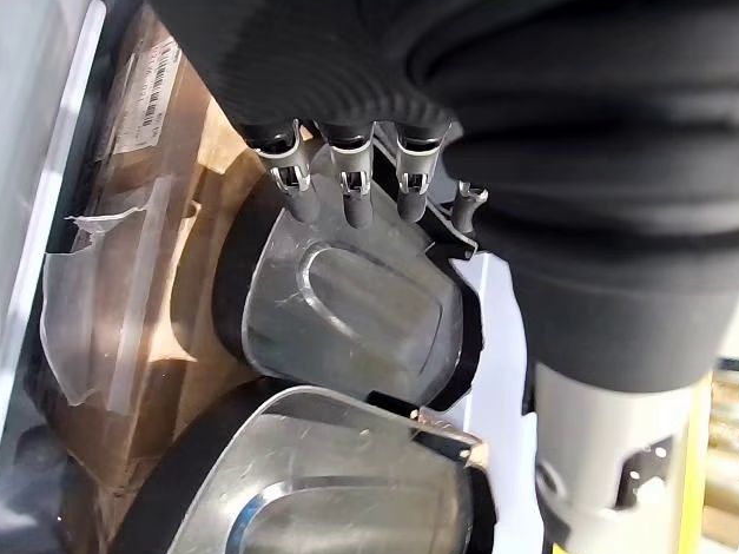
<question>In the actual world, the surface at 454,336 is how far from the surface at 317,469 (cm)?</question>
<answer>about 26.1 cm</answer>
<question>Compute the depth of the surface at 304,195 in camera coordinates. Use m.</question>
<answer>about 0.171 m</answer>
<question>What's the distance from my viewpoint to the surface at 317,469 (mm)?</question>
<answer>about 223 mm</answer>
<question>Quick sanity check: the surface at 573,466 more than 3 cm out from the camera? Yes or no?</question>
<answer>yes</answer>
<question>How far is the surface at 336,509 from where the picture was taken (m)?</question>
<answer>about 0.237 m</answer>
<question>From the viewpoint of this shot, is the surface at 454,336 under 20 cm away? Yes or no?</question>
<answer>no</answer>
